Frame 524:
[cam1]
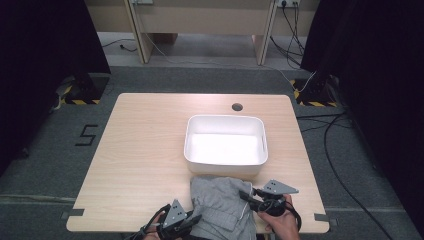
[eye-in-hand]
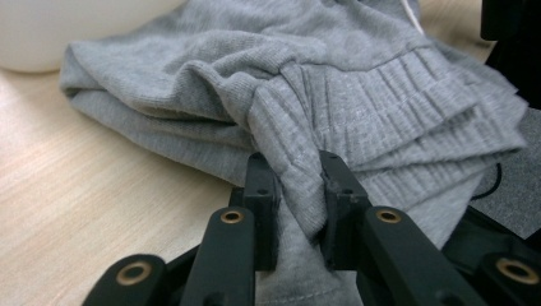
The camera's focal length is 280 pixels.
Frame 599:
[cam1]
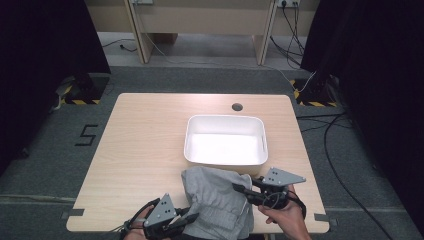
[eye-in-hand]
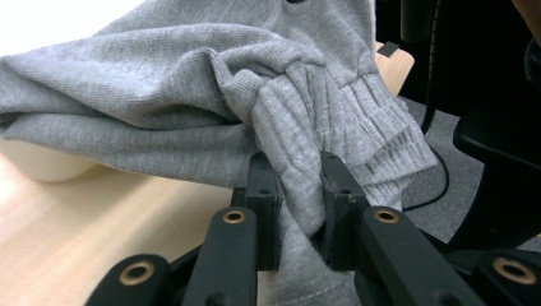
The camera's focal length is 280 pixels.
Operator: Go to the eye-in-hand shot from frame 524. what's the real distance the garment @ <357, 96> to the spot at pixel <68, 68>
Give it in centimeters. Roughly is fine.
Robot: 14
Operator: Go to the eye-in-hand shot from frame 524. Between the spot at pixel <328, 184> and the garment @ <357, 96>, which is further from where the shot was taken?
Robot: garment @ <357, 96>
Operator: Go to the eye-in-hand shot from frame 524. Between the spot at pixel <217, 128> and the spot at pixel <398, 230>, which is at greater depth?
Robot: spot at pixel <217, 128>
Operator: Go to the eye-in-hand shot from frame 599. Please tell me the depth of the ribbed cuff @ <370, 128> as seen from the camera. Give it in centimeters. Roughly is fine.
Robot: 14
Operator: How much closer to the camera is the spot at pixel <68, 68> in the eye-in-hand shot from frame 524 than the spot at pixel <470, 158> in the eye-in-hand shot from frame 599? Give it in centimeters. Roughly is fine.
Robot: 111
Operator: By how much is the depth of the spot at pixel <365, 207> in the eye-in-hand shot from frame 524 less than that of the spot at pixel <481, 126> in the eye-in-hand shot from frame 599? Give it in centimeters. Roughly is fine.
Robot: 25
